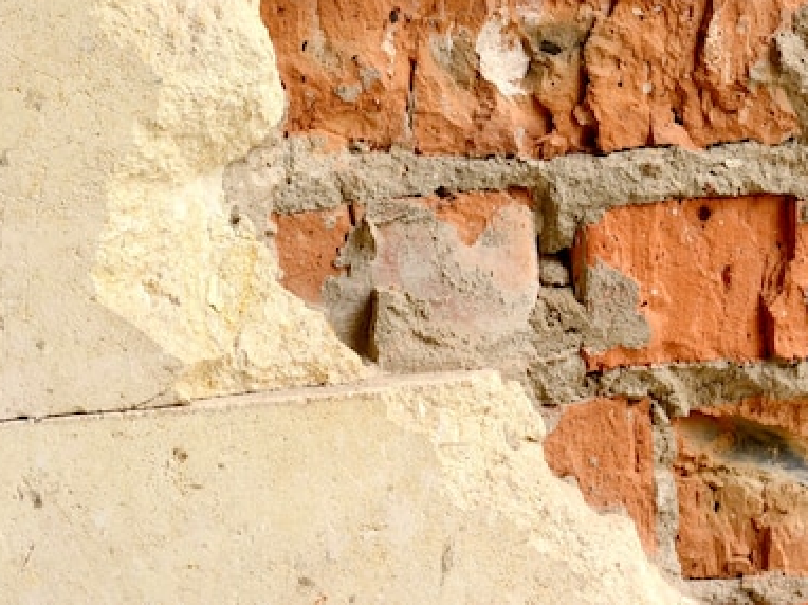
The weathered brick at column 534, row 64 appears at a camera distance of 79.0cm.
